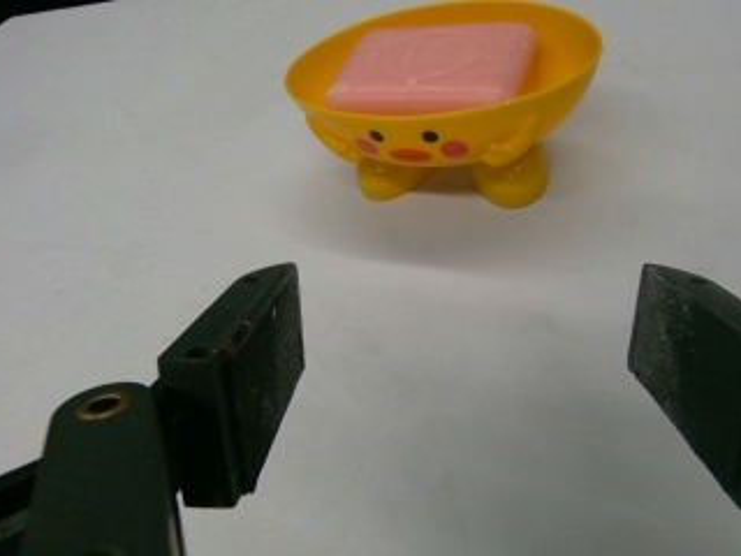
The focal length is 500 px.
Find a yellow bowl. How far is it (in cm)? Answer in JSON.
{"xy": [496, 133], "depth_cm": 17.3}
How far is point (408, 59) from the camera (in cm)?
19.5
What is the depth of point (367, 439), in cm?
17.0
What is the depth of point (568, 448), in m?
0.152
